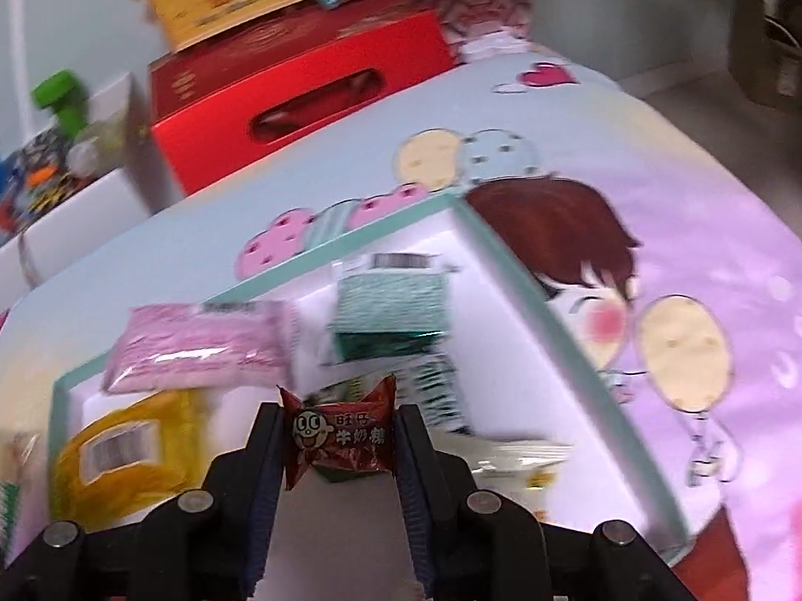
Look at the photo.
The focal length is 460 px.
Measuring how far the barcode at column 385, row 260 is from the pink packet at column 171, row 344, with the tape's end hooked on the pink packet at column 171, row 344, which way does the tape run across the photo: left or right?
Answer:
right
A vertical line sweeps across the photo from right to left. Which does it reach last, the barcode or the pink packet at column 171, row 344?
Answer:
the pink packet
